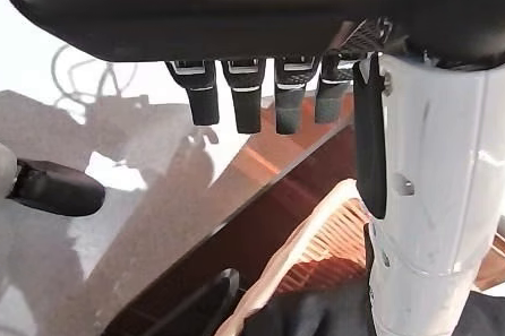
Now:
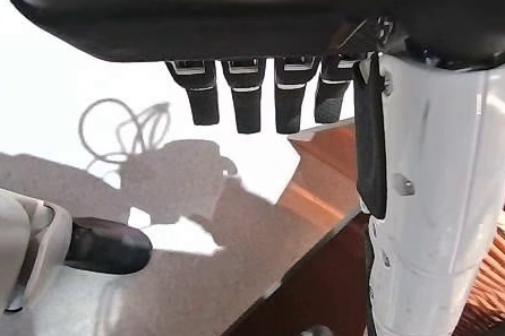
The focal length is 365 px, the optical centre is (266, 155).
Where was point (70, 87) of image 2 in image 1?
[30, 33]
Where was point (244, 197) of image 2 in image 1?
[199, 155]
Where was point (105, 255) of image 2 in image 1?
[59, 197]
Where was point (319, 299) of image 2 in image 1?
[243, 248]
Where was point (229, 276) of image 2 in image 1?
[177, 225]
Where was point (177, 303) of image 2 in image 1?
[126, 245]
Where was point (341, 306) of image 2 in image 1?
[260, 255]
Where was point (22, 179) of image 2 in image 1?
out of view
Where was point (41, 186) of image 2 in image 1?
out of view
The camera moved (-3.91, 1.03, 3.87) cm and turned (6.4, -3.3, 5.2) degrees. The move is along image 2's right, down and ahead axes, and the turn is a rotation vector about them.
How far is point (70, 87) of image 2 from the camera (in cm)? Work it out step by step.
In image 1: (30, 33)
Lens distortion: small
Corrected for the turn = (30, 33) rotated by (-6.4, 3.3, -5.2) degrees = (57, 100)
Disparity in x = 57 - 70 = -13 px
Pixels from centre = 57 - 266 = -209 px
Depth = (focal length * move right - pixels from centre * move ahead) / disparity = (365 * (-3.91) - (-209) * 3.87) / (-13) = (-1427.15 - (-808.83)) / (-13) = -618.32 / (-13) = 47.6 cm
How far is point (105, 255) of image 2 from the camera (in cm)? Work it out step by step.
In image 1: (59, 197)
Lens distortion: small
Corrected for the turn = (59, 197) rotated by (-6.4, 3.3, -5.2) degrees = (88, 255)
Disparity in x = 88 - 105 = -17 px
Pixels from centre = 88 - 266 = -178 px
Depth = (focal length * move right - pixels from centre * move ahead) / disparity = (365 * (-3.91) - (-178) * 3.87) / (-17) = (-1427.15 - (-688.86)) / (-17) = -738.29 / (-17) = 43.4 cm
